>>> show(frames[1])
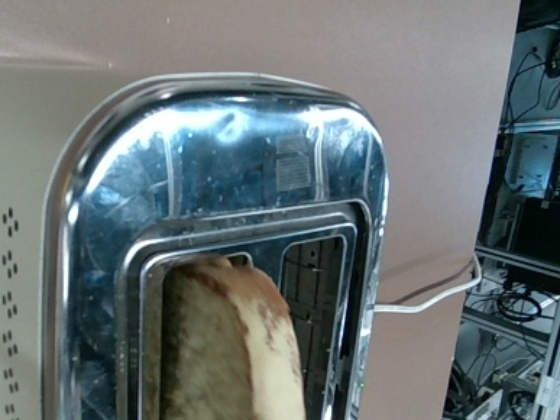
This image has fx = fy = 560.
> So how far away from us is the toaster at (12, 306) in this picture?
167 millimetres
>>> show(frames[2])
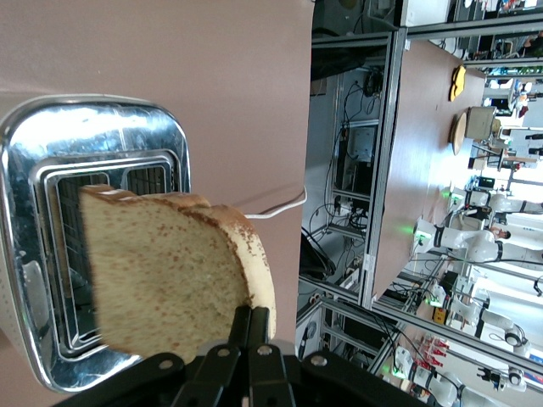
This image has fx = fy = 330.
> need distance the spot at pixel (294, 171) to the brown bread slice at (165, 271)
618 millimetres
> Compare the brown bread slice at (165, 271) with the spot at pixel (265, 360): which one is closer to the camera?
The spot at pixel (265, 360)
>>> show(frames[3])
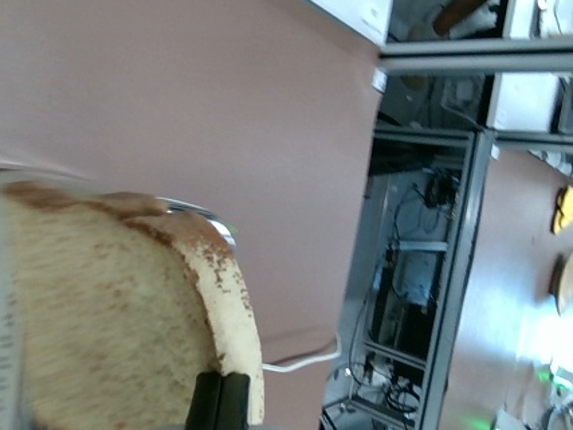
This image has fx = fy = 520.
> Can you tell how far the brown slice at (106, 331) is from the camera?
178 millimetres
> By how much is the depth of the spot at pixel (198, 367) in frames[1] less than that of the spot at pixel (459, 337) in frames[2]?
1272 millimetres
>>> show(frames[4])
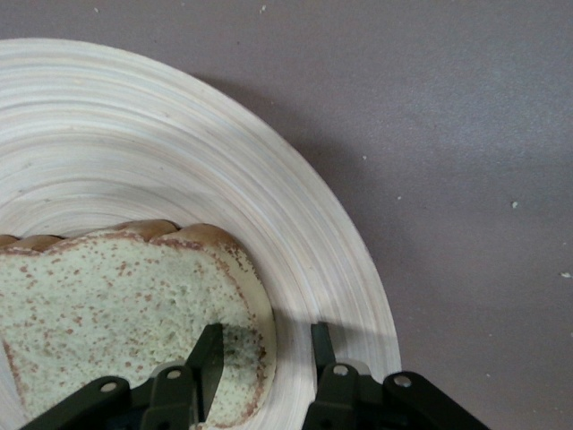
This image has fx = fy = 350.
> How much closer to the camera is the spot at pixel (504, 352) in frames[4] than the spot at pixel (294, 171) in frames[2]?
598 millimetres
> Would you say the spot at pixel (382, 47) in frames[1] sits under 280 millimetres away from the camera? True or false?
False
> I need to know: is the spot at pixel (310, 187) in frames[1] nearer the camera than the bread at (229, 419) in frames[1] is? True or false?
False
